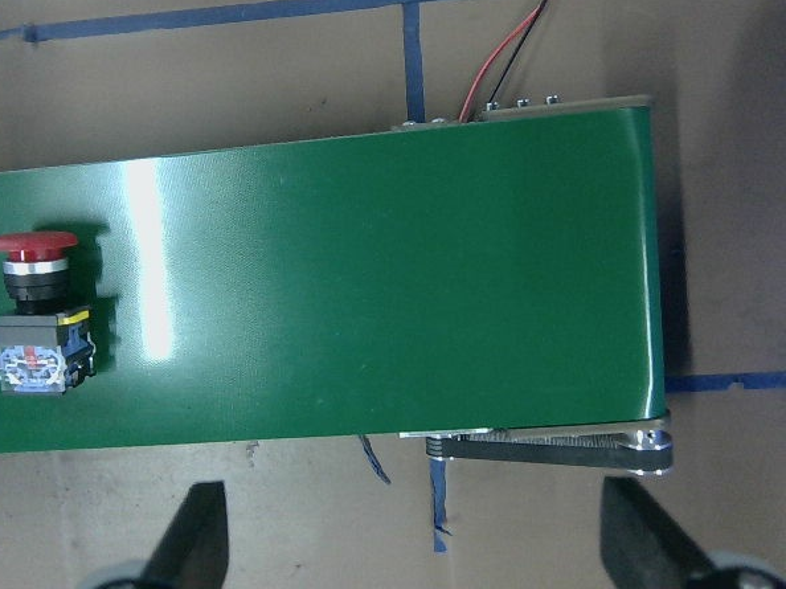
Input: how far should the hand go to the side and up or down to be in front of the red cap located at 25,245
1. 179 millimeters left / 54 millimeters up 2. 179 millimeters left / 54 millimeters down 3. 179 millimeters right / 54 millimeters down 4. 179 millimeters right / 54 millimeters up
Output: 1.
Input: How far should the end effector advance along its axis to be level with the red cap located at 25,245?
1. 147 millimeters 2. 74 millimeters
Output: 1.
